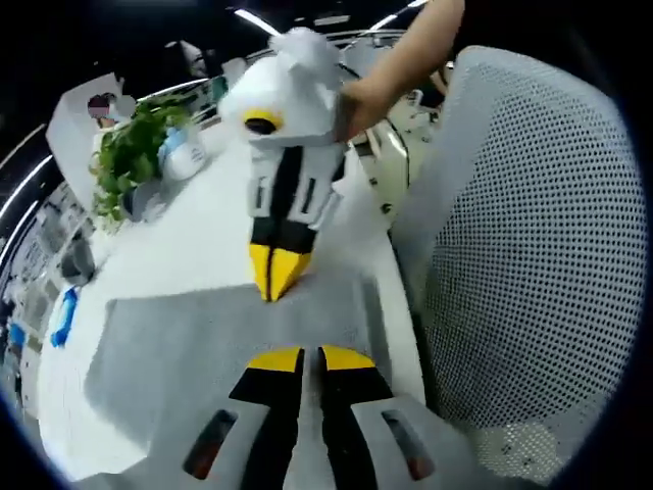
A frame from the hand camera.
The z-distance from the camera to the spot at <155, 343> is 16.2 centimeters.
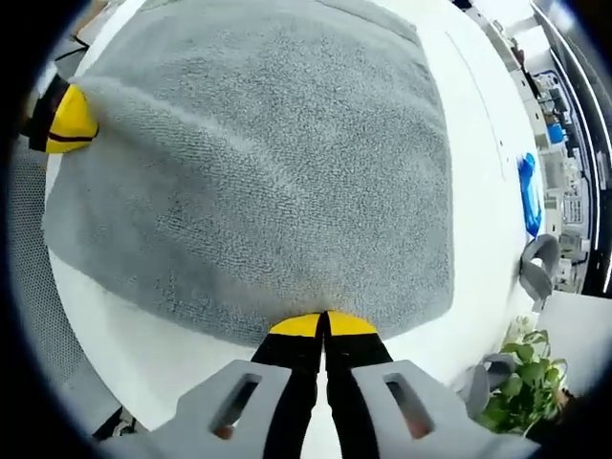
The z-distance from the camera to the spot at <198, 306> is 9.2 centimeters.
